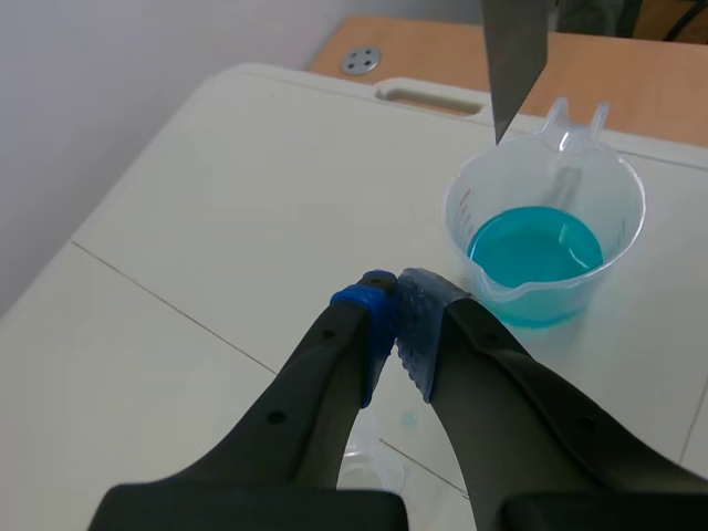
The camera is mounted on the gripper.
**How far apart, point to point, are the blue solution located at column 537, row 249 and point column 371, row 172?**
approximately 0.162 m

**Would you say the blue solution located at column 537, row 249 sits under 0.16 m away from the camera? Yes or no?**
no

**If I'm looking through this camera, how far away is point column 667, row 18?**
approximately 0.847 m

